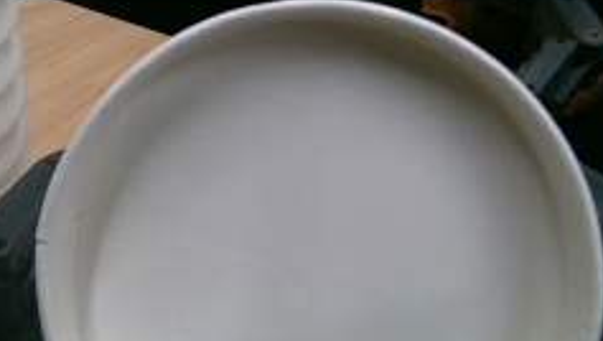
Depth to the surface at 471,276, please. I need it in centimeters. Use a full sentence.
=> The camera's distance to the surface at 471,276 comes out to 7.4 centimeters.
How long would a straight line from the surface at 314,301 to the surface at 461,263 be? I need it in centimeters. Use a full sentence.
=> The distance separating the surface at 314,301 and the surface at 461,263 is roughly 2.0 centimeters.
What is the distance between the camera and the surface at 314,301? I need it in centimeters. Use a full sentence.
=> The camera's distance to the surface at 314,301 comes out to 7.4 centimeters.
How far off is the surface at 332,176 from whoever took this picture? I need it in centimeters. Use a full sentence.
=> The camera is separated from the surface at 332,176 by 7.4 centimeters.
The surface at 332,176 and the surface at 255,217: distance? I need it in centimeters. Use a full sentence.
=> The distance of the surface at 332,176 from the surface at 255,217 is about 1.1 centimeters.
The surface at 344,199 from the surface at 347,334, distance? I need it in centimeters. Use a full sentence.
=> Measured point to point, the surface at 344,199 and the surface at 347,334 are 1.8 centimeters apart.
